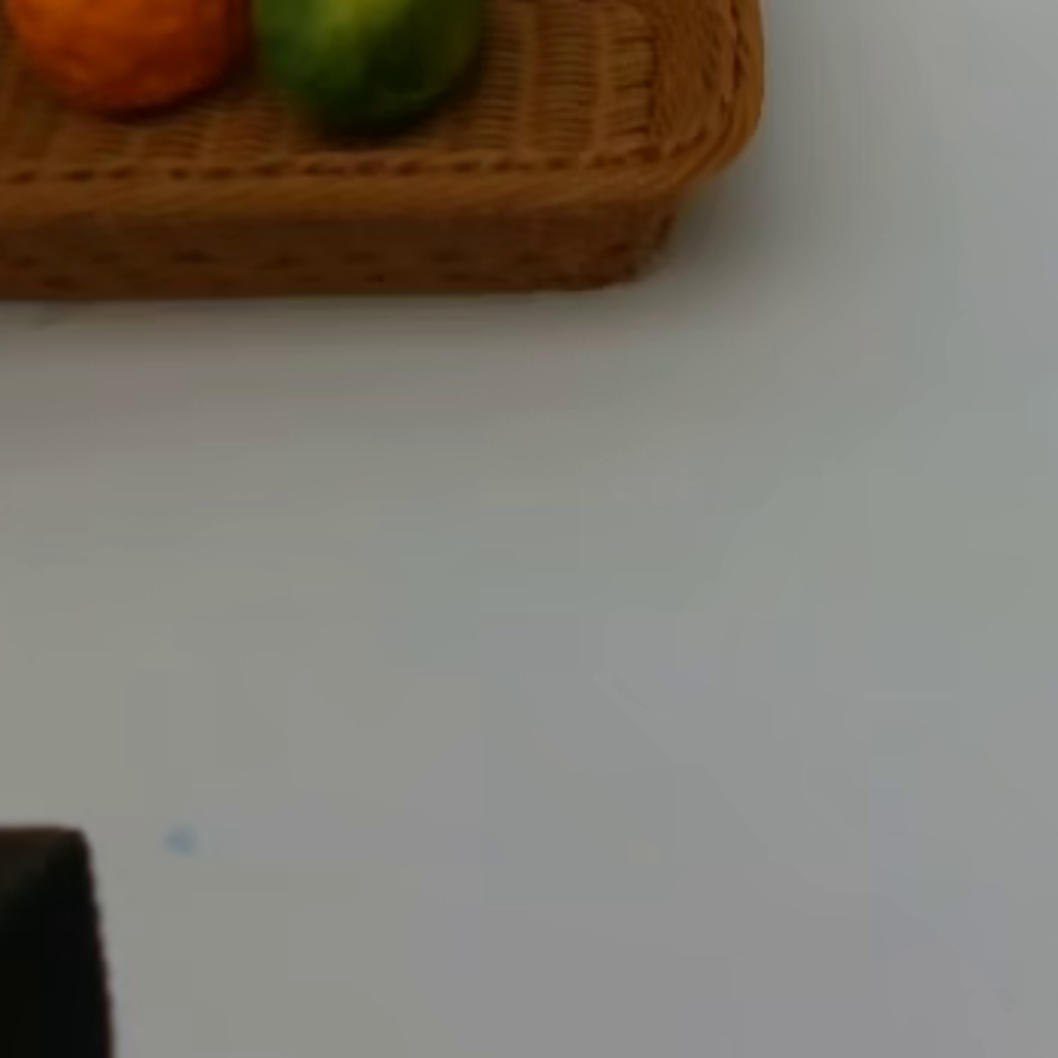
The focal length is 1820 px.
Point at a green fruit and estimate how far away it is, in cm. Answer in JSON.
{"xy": [368, 1], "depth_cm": 55.7}
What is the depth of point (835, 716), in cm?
44.7
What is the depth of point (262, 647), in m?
0.47
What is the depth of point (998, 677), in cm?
45.3
